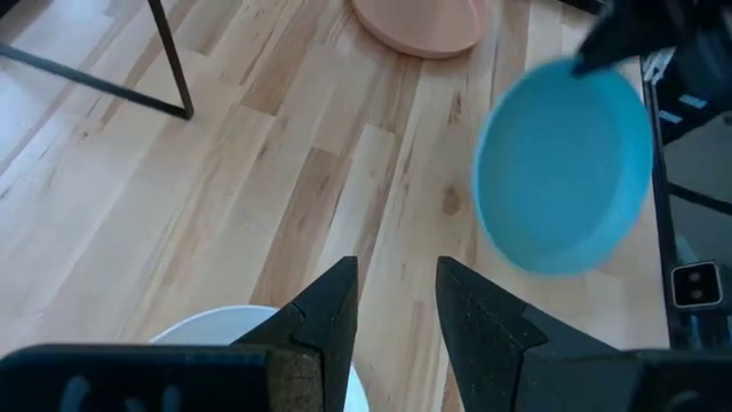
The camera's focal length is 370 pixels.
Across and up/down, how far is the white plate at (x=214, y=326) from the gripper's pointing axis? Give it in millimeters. Left by 127 mm; down by 124 mm.
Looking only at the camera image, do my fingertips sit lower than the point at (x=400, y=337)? No.
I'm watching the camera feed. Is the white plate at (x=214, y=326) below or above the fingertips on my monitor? Below.
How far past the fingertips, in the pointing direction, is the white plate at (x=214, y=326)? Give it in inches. 5.3 in.
